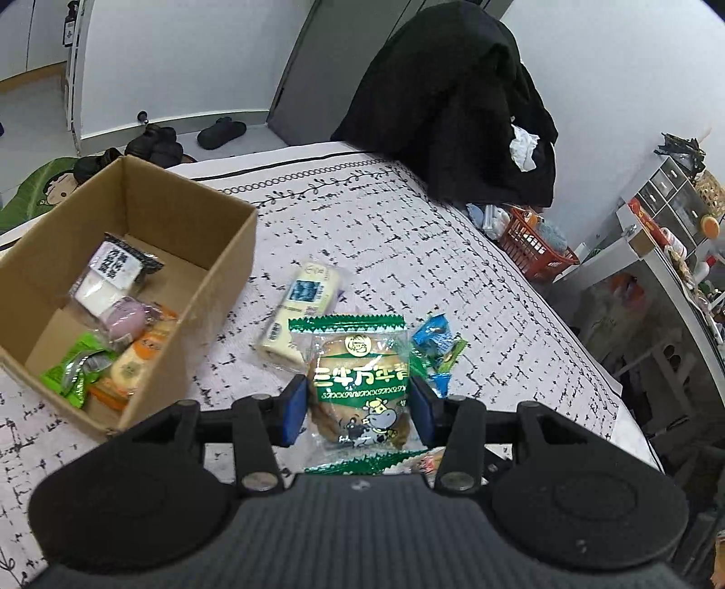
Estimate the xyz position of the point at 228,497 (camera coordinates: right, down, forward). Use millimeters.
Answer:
(-25, 37, 53)

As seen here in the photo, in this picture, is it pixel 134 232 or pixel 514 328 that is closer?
pixel 134 232

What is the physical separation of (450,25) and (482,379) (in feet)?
1.891

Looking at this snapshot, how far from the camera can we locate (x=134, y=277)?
0.781 feet

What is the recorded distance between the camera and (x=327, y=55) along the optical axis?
112.4cm

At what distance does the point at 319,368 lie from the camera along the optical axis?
5.54 inches

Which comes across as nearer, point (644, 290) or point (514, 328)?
point (514, 328)

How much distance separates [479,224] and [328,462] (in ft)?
1.858

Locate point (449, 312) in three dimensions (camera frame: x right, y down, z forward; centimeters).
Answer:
(11.2, 1.2, 41.3)

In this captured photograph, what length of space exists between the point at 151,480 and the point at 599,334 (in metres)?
0.964

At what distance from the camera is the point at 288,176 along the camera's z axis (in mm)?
452

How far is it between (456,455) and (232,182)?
0.425 meters

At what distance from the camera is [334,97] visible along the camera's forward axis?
1.195 metres

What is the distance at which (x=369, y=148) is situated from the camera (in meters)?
0.572

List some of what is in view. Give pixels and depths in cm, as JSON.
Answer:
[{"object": "cardboard box", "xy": [218, 290], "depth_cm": 22.1}]

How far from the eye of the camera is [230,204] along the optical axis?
0.251m

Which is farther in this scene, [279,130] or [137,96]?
[279,130]

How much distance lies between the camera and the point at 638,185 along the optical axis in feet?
1.921
